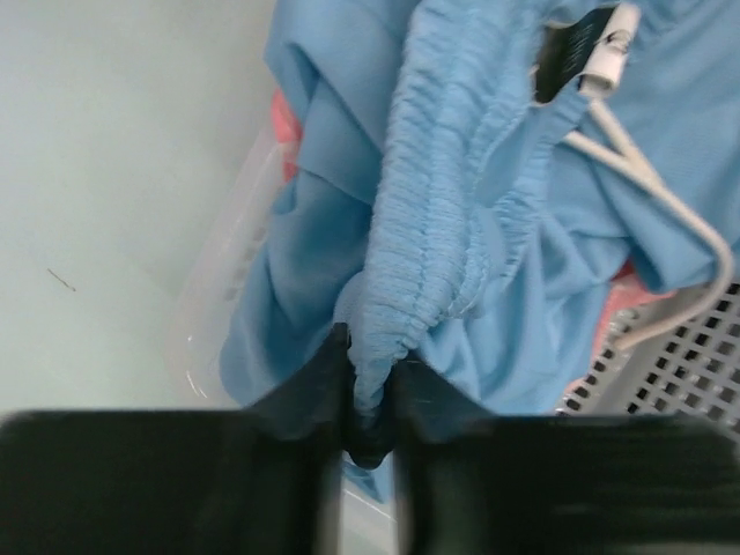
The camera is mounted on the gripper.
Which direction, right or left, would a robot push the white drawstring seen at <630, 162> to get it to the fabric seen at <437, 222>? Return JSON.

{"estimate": "left"}

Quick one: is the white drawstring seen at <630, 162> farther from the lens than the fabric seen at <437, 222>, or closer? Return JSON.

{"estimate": "farther"}

